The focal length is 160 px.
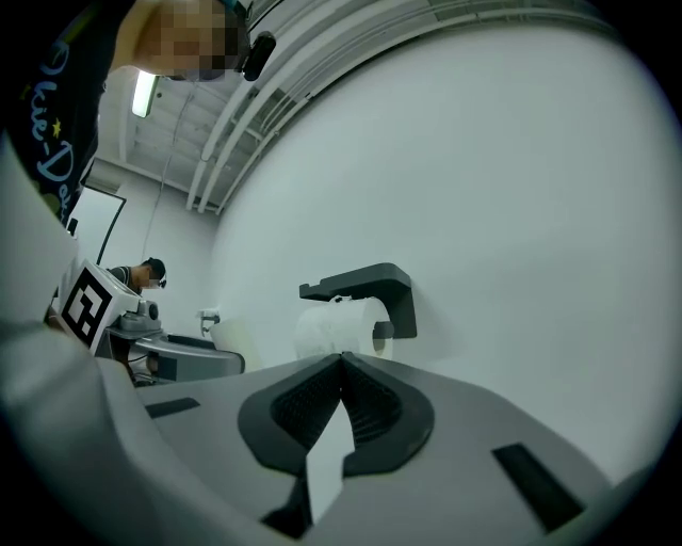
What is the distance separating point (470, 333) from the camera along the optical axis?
0.590ft

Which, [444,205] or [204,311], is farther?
[204,311]

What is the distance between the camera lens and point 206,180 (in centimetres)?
151.1

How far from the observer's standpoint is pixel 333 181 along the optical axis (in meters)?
0.454

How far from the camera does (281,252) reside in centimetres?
53.7

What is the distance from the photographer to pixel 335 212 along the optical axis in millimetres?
410

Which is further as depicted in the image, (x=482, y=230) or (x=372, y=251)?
(x=372, y=251)

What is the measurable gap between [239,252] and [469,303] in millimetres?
1085

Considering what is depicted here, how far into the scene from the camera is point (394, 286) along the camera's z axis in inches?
9.19

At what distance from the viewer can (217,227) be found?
1980mm

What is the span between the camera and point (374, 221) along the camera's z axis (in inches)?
12.78

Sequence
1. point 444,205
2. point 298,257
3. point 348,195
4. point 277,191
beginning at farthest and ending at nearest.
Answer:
point 277,191 > point 298,257 > point 348,195 > point 444,205

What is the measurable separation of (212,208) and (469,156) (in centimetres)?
279.8

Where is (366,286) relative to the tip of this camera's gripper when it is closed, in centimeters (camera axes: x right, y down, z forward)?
(3.8, -3.4, 10.1)

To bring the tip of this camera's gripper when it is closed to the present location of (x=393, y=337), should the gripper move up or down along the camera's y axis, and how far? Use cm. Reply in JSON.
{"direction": "down", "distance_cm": 5.5}

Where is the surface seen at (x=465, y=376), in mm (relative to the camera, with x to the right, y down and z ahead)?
(170, 146, 167)

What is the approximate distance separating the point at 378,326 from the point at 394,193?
10.61 inches

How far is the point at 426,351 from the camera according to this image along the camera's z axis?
0.210 metres

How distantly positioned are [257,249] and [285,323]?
1.413 ft

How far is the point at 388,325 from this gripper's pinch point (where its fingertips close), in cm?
10.3

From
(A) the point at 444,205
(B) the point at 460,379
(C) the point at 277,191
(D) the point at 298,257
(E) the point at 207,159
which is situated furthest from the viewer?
(E) the point at 207,159

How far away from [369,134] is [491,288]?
52.1 centimetres

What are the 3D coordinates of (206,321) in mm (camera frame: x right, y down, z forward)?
(-904, 333, 861)

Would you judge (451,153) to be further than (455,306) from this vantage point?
Yes

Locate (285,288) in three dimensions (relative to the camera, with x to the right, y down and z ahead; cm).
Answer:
(-17.3, 5.2, 47.2)

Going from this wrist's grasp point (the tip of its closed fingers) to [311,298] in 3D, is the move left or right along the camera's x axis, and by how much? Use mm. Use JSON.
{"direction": "left", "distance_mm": 47}

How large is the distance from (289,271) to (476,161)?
53.0 cm
